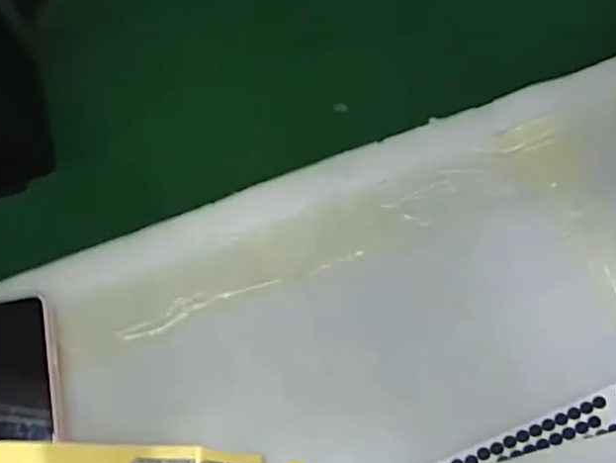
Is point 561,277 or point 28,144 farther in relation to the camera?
point 28,144

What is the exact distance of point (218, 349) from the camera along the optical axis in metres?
0.492

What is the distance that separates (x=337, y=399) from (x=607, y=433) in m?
0.203

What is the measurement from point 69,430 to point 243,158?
0.346 m

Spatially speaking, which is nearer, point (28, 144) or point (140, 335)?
point (140, 335)

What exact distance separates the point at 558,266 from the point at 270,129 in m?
0.345

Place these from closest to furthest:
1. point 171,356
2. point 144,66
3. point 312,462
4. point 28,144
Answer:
1. point 312,462
2. point 171,356
3. point 28,144
4. point 144,66

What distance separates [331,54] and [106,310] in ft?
1.174

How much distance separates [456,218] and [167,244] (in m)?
0.243

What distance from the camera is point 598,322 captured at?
0.480 m

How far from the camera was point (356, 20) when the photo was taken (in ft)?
2.225

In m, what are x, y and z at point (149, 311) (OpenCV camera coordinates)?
(-0.127, 0.066, 0.508)

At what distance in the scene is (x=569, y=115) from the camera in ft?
1.819

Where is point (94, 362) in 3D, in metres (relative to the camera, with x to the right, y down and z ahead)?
(-0.166, 0.103, 0.486)

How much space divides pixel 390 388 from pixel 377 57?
0.362 metres

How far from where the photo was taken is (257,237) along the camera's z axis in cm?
53.2

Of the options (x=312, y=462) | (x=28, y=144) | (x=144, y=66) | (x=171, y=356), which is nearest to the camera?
(x=312, y=462)

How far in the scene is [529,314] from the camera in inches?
19.08

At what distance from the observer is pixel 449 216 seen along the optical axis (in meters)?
0.517

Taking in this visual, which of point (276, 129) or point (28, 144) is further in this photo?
point (276, 129)

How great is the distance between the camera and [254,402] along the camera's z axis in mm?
474

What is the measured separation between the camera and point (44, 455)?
17.23 inches

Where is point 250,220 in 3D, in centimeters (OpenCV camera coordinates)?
(-4.8, -0.8, 53.8)
